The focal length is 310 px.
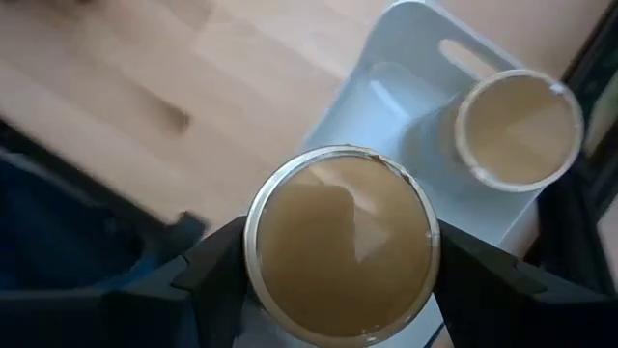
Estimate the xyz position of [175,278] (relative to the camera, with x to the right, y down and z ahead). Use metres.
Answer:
(-0.028, 0.021, 0.064)

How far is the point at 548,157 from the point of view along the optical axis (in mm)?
149

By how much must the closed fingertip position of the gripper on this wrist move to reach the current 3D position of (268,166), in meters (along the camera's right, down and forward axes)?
(-0.048, -0.026, 0.166)

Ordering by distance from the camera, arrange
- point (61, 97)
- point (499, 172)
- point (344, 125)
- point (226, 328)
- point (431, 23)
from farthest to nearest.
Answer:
point (61, 97), point (344, 125), point (431, 23), point (499, 172), point (226, 328)

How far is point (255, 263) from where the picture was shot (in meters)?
0.085

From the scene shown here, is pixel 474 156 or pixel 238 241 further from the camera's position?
pixel 474 156

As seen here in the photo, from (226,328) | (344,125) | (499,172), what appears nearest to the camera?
(226,328)

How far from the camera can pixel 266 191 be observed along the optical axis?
3.52 inches

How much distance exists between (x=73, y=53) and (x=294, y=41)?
208 mm

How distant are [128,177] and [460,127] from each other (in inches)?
10.89

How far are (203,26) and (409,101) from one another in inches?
7.67

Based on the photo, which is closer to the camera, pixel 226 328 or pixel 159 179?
pixel 226 328

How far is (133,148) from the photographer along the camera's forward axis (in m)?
0.285

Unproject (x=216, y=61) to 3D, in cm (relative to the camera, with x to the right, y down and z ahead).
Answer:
(-8.5, -10.1, 27.9)

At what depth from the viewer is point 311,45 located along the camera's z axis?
0.272 metres

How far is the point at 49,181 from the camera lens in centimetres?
29.5

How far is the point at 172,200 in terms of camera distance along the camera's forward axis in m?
0.283

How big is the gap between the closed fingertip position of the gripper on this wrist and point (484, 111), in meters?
0.098

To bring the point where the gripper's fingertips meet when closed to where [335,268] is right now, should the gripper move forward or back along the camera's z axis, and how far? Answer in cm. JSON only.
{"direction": "back", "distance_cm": 2.3}

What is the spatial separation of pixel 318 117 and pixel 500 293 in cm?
22.1

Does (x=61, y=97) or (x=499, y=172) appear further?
(x=61, y=97)

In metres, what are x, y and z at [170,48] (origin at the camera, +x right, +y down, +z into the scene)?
(-0.128, -0.114, 0.282)

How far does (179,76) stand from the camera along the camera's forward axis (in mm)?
282

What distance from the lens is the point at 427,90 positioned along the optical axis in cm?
26.3

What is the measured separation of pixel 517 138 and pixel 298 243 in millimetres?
127

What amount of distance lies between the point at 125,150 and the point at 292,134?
0.156 metres

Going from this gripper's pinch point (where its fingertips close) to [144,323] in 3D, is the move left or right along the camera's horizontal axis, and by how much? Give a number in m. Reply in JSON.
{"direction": "left", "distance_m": 0.034}
